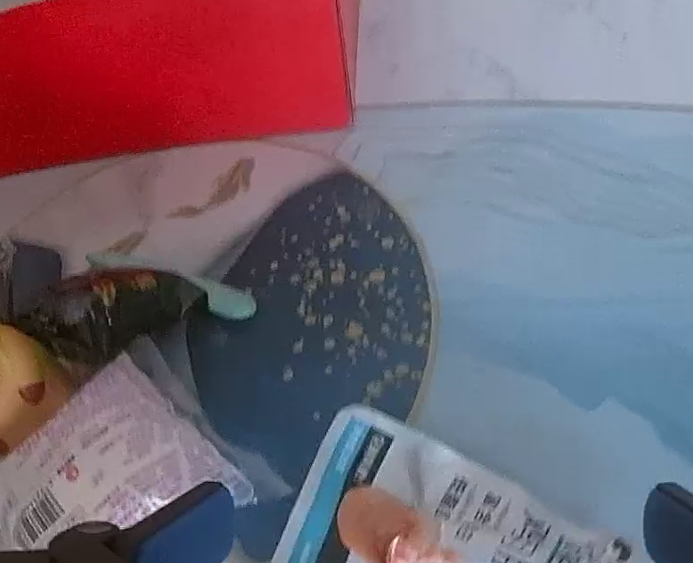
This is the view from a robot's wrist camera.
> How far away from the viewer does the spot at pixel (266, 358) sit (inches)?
About 10.1 in
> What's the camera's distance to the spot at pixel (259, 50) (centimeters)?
About 30.7 cm
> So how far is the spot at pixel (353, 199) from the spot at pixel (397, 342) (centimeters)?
About 8.5 cm
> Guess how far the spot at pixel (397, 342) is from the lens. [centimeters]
About 25.5 cm
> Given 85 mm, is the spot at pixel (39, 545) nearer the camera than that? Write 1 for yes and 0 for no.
0
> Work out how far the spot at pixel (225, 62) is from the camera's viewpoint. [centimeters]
About 31.2 cm
